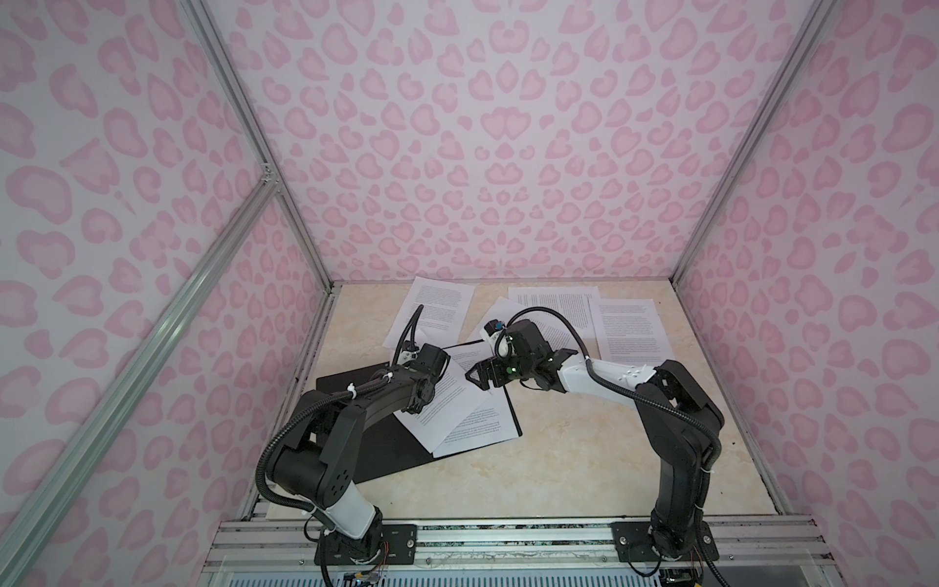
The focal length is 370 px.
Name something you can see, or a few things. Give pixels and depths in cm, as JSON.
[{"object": "aluminium frame diagonal bar", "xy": [196, 295], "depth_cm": 67.6}]
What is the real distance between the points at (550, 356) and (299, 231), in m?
0.829
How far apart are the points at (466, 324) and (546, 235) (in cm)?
37.0
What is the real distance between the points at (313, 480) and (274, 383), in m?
0.645
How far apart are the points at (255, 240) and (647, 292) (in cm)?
116.1
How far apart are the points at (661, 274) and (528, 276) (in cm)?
45.9
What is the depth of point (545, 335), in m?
1.090
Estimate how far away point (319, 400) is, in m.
0.494
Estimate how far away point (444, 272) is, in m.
1.242
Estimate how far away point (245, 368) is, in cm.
87.5
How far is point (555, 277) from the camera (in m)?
1.265
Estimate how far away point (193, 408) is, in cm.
72.3
